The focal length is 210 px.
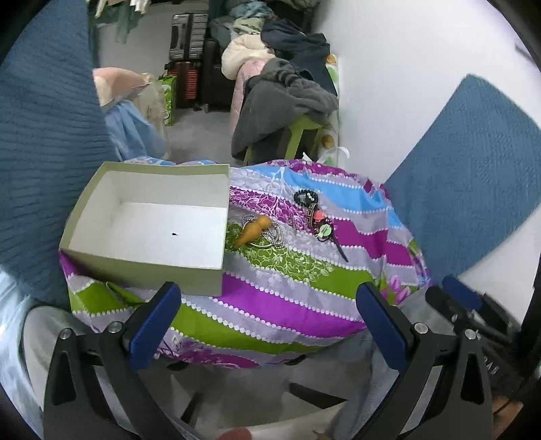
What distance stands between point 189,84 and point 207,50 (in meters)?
0.329

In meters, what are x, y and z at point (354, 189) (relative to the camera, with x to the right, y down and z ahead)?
(0.218, -0.084, 0.485)

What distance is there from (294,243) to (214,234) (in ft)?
0.477

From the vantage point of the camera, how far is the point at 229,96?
134.6 cm

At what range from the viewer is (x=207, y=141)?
3.999 ft

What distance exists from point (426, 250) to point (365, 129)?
0.553 m

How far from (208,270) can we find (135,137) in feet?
1.607

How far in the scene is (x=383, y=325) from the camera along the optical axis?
0.252 ft

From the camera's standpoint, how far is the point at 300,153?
2.937 feet

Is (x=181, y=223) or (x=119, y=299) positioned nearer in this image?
(x=119, y=299)

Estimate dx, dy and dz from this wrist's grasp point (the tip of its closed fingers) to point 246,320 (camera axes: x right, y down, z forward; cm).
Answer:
(-3.1, 10.8, 15.1)

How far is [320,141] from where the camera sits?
913mm

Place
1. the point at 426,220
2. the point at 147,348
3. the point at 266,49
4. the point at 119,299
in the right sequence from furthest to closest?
the point at 266,49 > the point at 426,220 > the point at 119,299 > the point at 147,348

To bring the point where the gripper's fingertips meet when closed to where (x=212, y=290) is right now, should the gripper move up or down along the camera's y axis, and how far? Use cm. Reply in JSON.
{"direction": "down", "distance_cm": 5.7}

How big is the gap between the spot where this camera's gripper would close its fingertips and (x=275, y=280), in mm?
203

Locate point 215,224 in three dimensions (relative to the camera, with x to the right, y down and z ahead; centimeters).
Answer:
(-9.5, 0.3, 37.1)

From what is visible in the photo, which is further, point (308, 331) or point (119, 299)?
point (308, 331)

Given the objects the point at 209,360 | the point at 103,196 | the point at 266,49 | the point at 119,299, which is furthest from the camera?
the point at 266,49

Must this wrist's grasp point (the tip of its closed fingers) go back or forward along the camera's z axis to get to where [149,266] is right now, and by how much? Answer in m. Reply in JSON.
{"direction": "forward", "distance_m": 0.072}

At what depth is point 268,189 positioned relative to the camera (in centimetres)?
43.9

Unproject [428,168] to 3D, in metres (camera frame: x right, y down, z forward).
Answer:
(0.409, -0.139, 0.400)

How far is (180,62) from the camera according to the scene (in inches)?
42.49

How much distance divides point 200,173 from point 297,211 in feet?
0.709

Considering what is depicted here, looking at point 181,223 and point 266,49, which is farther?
point 266,49

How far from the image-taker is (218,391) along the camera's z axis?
19.11 inches

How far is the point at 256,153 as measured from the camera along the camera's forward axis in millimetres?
971

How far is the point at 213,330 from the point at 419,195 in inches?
21.48
